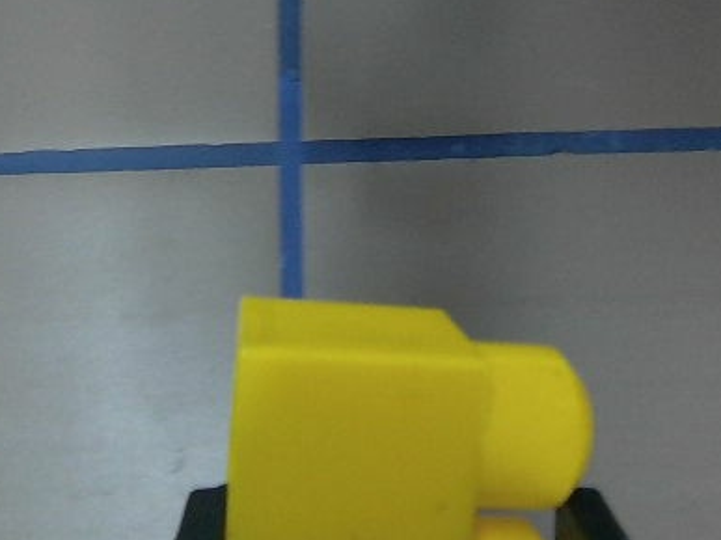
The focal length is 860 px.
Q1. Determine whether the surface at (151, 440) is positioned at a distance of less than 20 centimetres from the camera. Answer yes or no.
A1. no

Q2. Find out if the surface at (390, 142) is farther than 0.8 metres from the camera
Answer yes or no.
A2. no

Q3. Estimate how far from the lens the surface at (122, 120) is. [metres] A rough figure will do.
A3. 0.37 metres.

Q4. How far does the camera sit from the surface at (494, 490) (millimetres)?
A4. It's roughly 141 millimetres from the lens.

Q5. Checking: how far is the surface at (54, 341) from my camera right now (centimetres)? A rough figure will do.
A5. It's about 38 centimetres away.

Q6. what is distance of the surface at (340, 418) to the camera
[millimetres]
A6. 131 millimetres, roughly.

